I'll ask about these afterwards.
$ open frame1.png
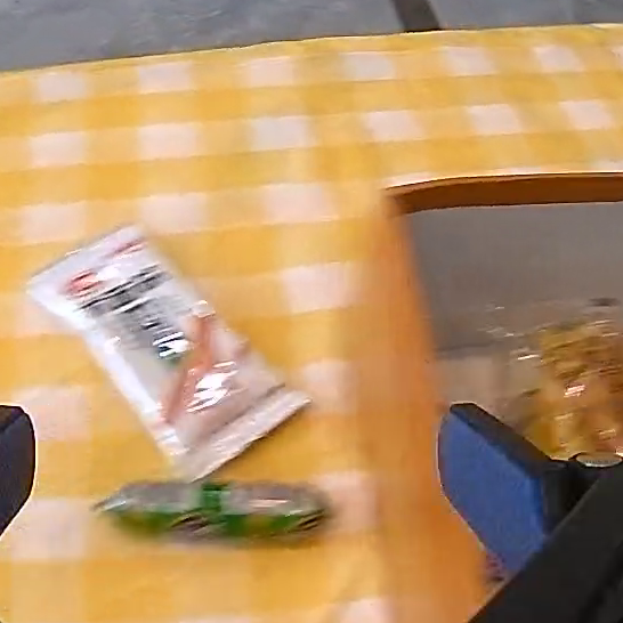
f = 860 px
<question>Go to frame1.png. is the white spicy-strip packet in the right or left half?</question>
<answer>left</answer>
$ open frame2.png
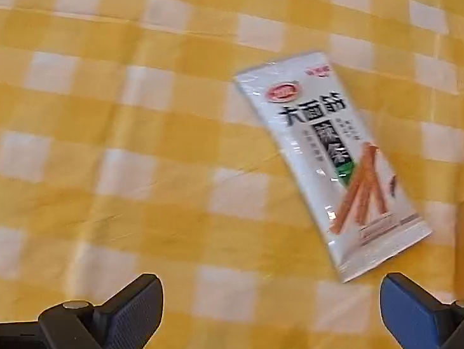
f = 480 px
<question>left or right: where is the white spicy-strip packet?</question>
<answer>right</answer>
